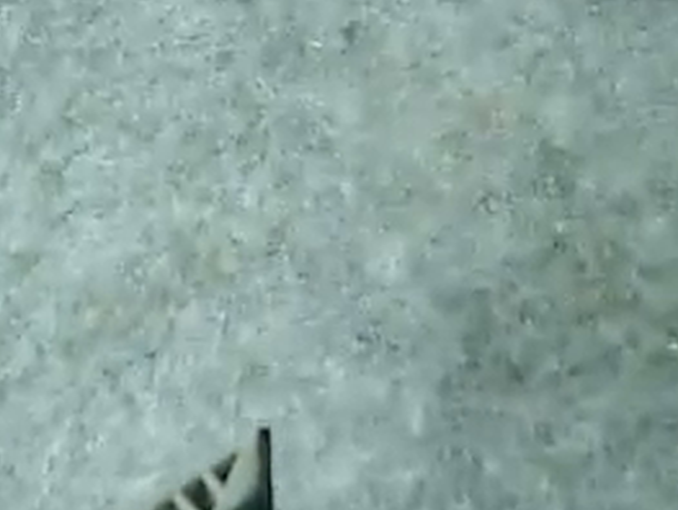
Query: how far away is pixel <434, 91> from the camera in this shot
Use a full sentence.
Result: As far as I can tell, pixel <434, 91> is 23.6 cm from the camera.
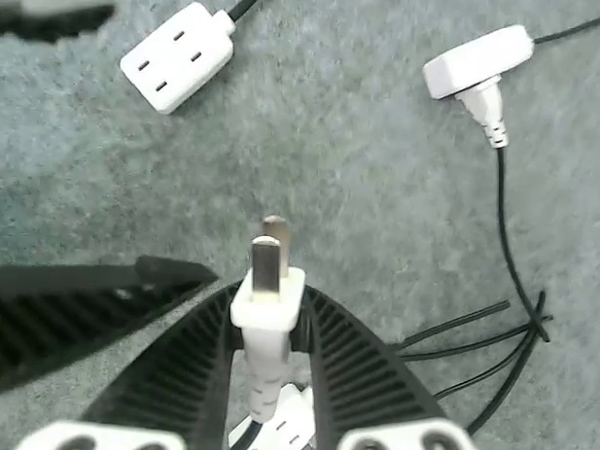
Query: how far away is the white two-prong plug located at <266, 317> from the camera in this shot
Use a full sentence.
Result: As far as I can tell, the white two-prong plug located at <266, 317> is 10.5 cm from the camera.
